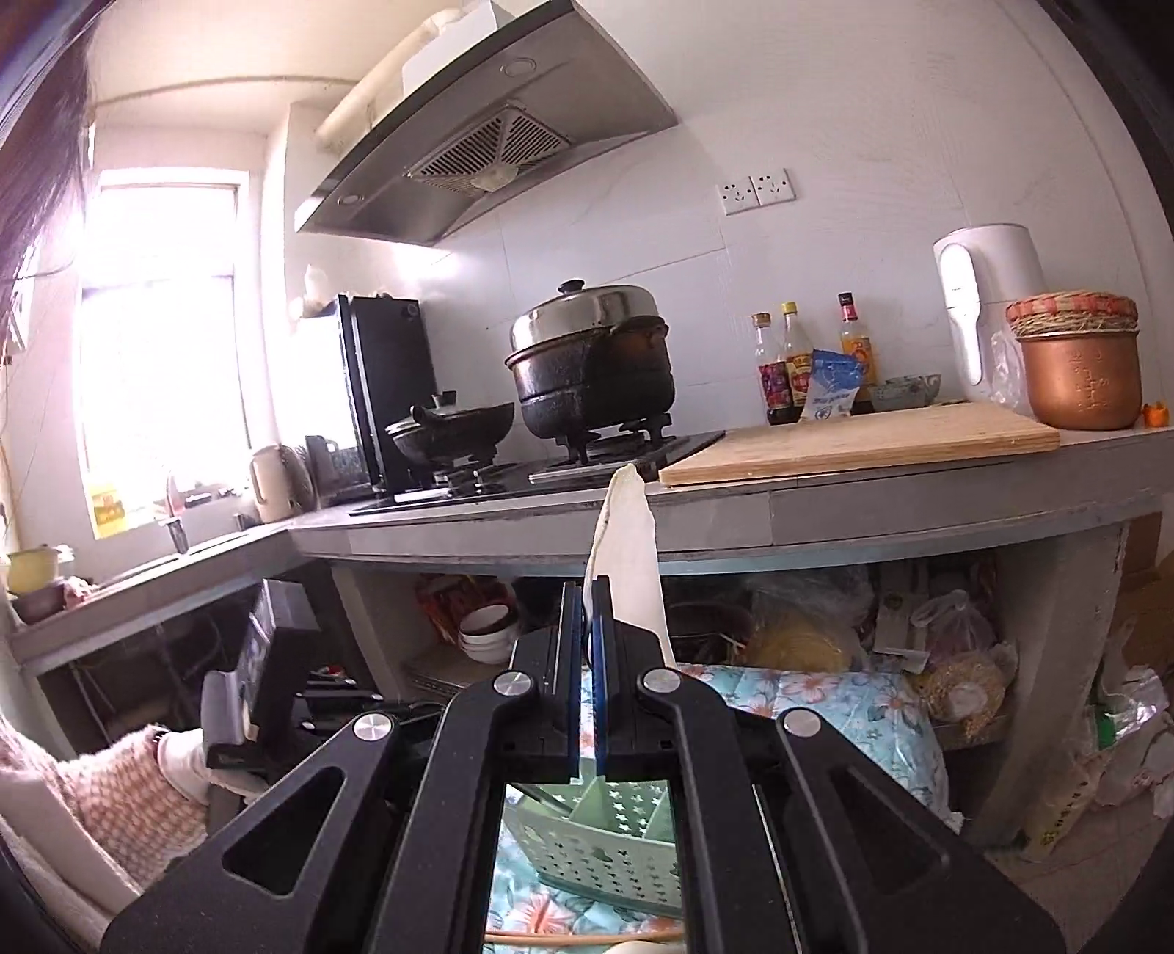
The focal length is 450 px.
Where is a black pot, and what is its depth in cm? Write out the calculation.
Location: (434, 439)
Edges: (399, 421), (499, 441)
Size in the image = √((499 − 399)² + (441 − 421)²) = 102 px
Physical size ≈ 22.5 cm
Depth = focal length × physical size ÷ size in the image = 450 × 22.5 ÷ 102 = 99.3 cm
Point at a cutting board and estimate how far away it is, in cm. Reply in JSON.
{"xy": [935, 445], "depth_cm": 31.6}
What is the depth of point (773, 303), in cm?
84.9
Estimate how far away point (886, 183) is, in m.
0.635
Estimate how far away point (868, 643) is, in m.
0.586
